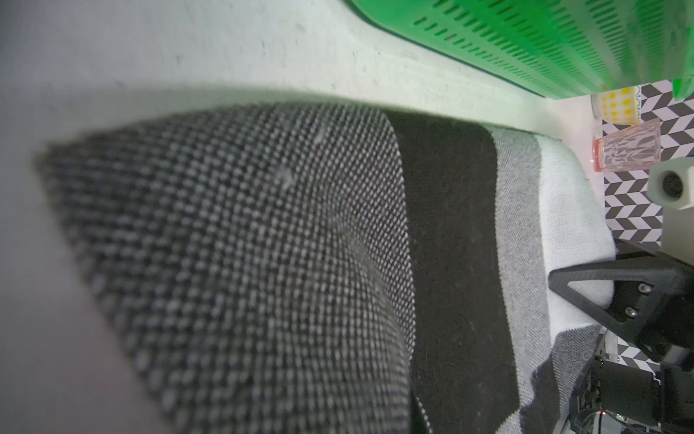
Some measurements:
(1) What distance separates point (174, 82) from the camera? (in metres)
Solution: 0.067 m
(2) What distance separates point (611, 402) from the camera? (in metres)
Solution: 0.313 m
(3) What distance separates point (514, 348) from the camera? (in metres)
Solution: 0.160 m
